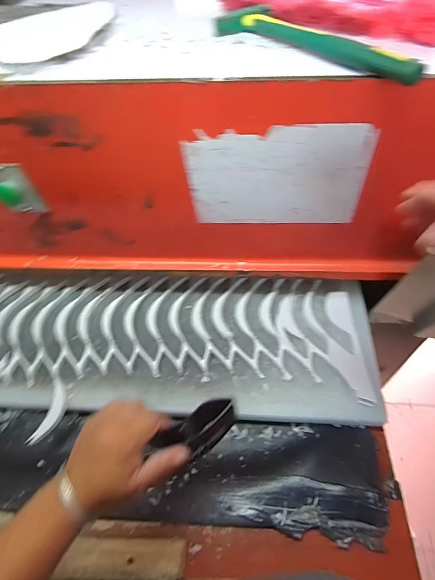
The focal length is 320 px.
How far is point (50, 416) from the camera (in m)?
0.522
